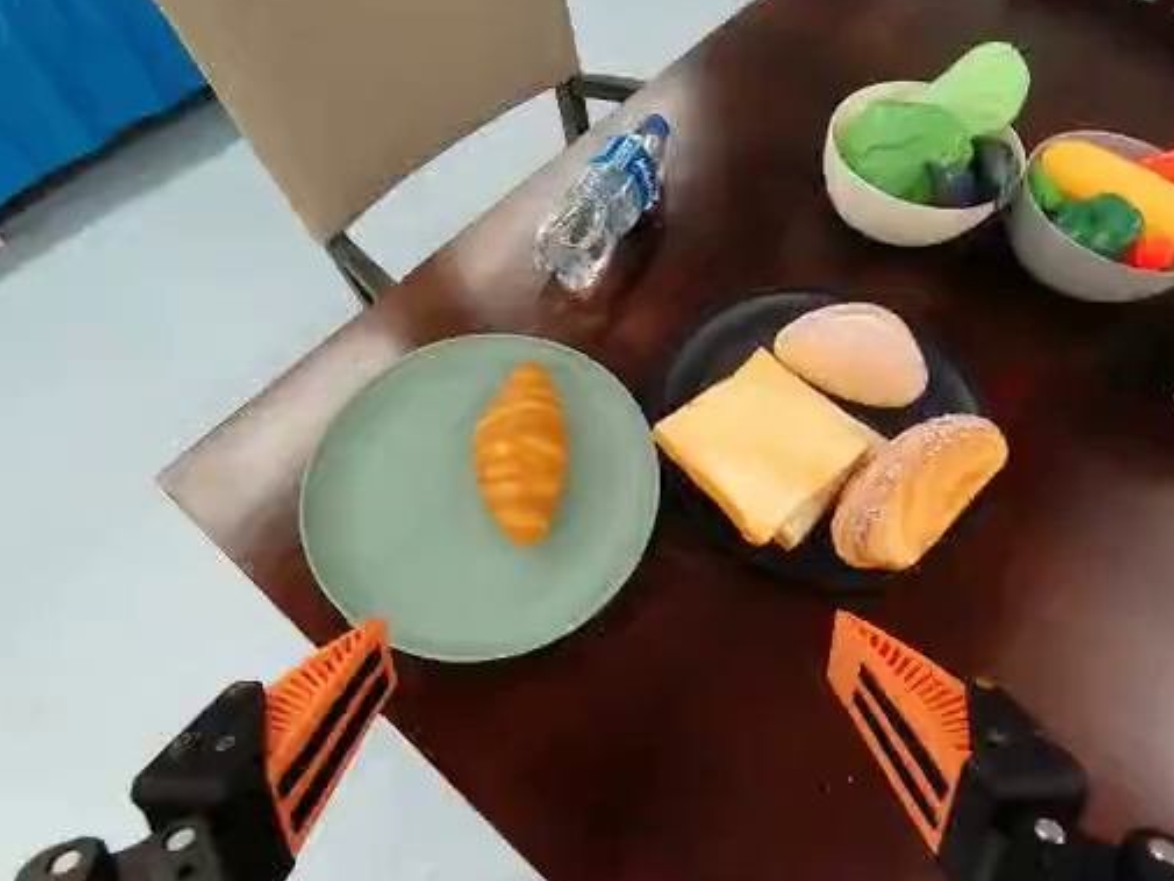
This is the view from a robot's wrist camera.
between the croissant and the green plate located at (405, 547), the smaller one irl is the croissant.
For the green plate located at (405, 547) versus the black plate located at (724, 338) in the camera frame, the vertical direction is down.
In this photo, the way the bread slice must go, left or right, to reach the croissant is left.
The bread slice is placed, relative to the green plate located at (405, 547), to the right in this shot.
